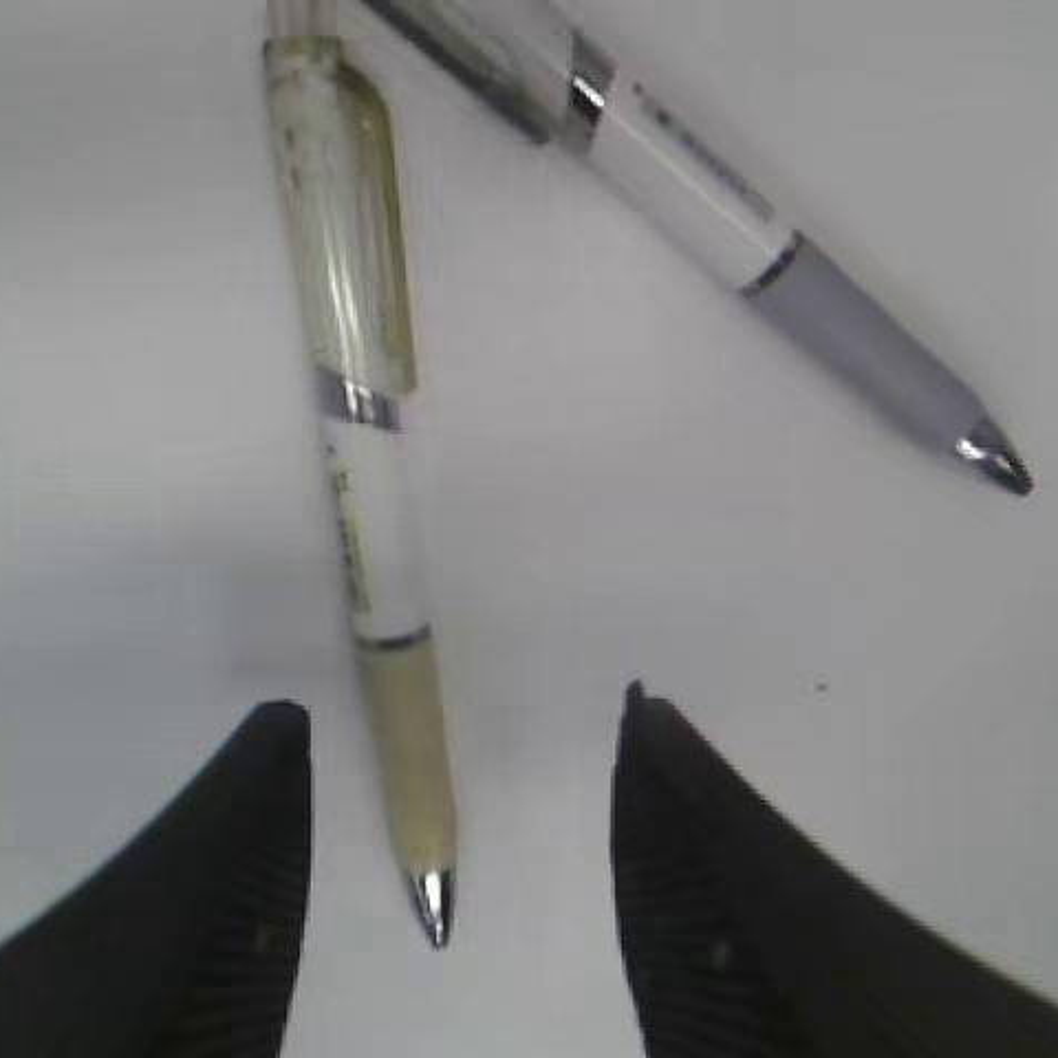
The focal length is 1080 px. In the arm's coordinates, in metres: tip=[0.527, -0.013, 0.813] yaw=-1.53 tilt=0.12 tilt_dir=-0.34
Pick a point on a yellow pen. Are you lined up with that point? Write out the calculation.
Yellow pen: pixel (366, 497)
Spot straight below the gripper: (445, 613)
Gap right in the picture ≈ -0.012 m
Gap up in the picture ≈ 0.022 m
Picture right, in the arm's axes = (cos(yaw), sin(yaw)) = (cos(-1.53), sin(-1.53)) = (0.041, -0.999)
Picture up, in the arm's axes = (-sin(yaw), cos(yaw)) = (0.999, 0.041)
Move = gap right * picture right + gap up * picture up = -0.012 * (0.041, -0.999) + 0.022 * (0.999, 0.041) = (0.021, 0.013) m
Target = tip + move = (0.527, -0.013) + (0.021, 0.013) = (0.548, 0.000) m
Distance to move = sqrt(0.021^2 + 0.013^2) = 0.025 m
Lined up (within 0.02 m)? 0.025 >= 0.02, so no
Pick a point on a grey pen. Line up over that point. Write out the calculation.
Grey pen: pixel (730, 221)
Spot straight below the gripper: (445, 613)
Gap right in the picture ≈ 0.039 m
Gap up in the picture ≈ 0.060 m
Picture right, in the arm's axes = (cos(yaw), sin(yaw)) = (cos(-1.53), sin(-1.53)) = (0.041, -0.999)
Picture up, in the arm's axes = (-sin(yaw), cos(yaw)) = (0.999, 0.041)
Move = gap right * picture right + gap up * picture up = 0.039 * (0.041, -0.999) + 0.060 * (0.999, 0.041) = (0.062, -0.037) m
Target = tip + move = (0.527, -0.013) + (0.062, -0.037) = (0.589, -0.050) m
Distance to move = sqrt(0.062^2 + (-0.037)^2) = 0.072 m
Lined up before the move (within 0.02 m)? 0.072 >= 0.02, so no
